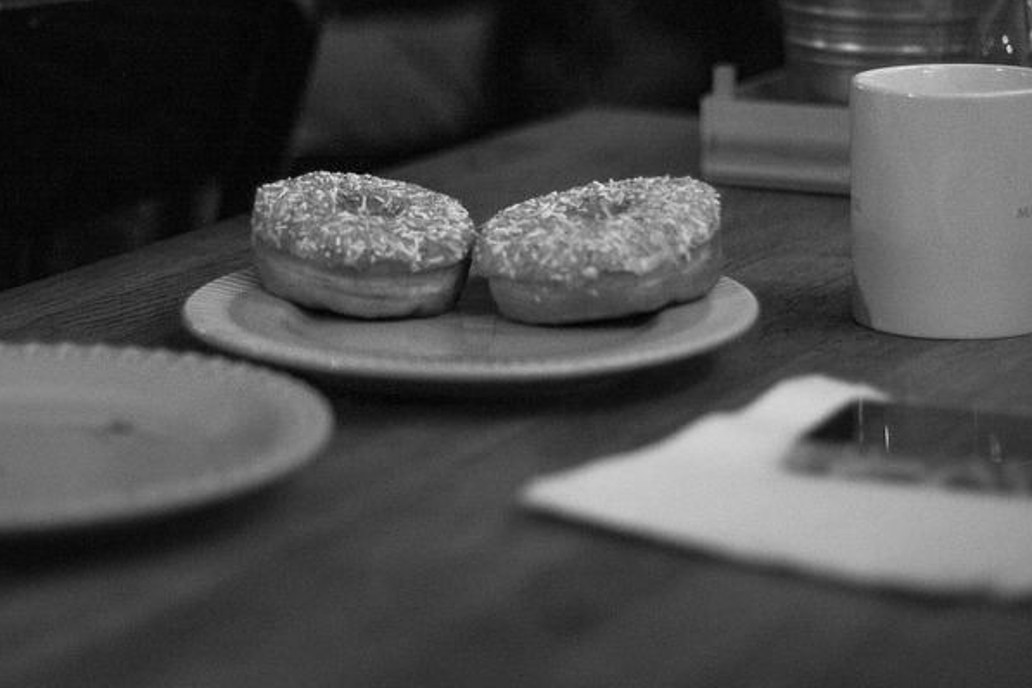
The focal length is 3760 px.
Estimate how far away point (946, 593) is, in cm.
110.8
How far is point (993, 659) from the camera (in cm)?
107.0
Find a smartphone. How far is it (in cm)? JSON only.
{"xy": [1003, 453], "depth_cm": 120.9}
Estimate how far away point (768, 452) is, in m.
1.219
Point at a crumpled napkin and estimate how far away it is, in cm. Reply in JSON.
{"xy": [860, 516], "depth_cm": 116.2}
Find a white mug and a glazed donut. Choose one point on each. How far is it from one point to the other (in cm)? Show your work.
White mug: at (956, 199), depth ≈ 138.7 cm
Glazed donut: at (604, 249), depth ≈ 133.1 cm
Gap in the image plane ≈ 13.3 cm
Depth gap = 138.7 - 133.1 = 5.6 cm
Total distance = √(gap in the image plane² + depth gap²) = √(13.3² + 5.6²) = 14.4 cm
